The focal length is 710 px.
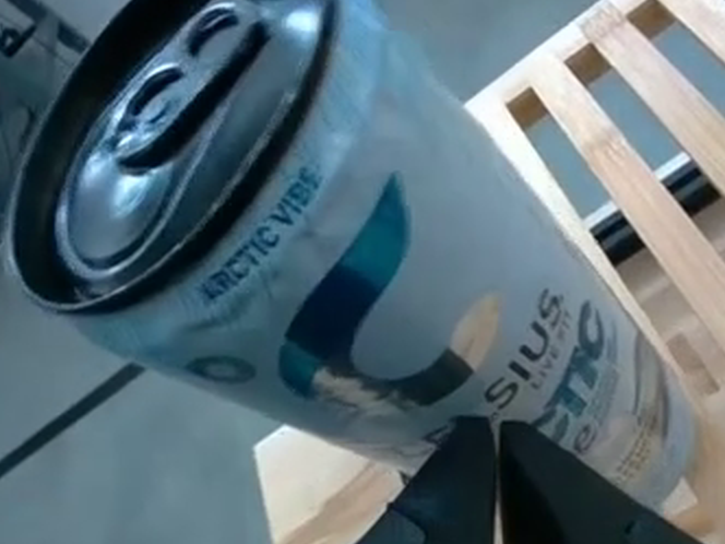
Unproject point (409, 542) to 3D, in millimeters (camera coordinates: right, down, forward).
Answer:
(4, 25, 65)

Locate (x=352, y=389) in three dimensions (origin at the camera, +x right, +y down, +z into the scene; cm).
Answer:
(-0.1, 1.7, 10.1)

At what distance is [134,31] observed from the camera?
0.369 ft

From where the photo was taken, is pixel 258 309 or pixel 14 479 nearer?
pixel 258 309

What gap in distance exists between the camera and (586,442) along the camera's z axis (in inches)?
4.91

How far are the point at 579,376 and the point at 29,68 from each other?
136.67 inches

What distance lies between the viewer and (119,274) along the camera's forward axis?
90mm

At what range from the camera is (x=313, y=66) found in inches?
3.25

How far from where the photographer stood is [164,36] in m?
0.11

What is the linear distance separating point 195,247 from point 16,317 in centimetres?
298.9

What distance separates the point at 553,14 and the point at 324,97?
73.33 inches

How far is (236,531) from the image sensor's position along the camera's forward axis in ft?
5.47

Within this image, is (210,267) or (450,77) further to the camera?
(450,77)

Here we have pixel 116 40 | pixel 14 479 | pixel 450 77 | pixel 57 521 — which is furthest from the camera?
pixel 14 479

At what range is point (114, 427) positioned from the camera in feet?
6.97

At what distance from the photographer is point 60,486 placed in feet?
7.11

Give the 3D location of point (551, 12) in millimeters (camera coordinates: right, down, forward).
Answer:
(473, -645, 1772)

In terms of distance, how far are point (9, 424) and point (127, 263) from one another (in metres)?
2.71

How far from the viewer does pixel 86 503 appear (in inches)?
81.00

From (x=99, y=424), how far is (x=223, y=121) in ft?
7.46

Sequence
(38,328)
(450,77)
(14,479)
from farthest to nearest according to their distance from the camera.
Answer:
(38,328), (14,479), (450,77)
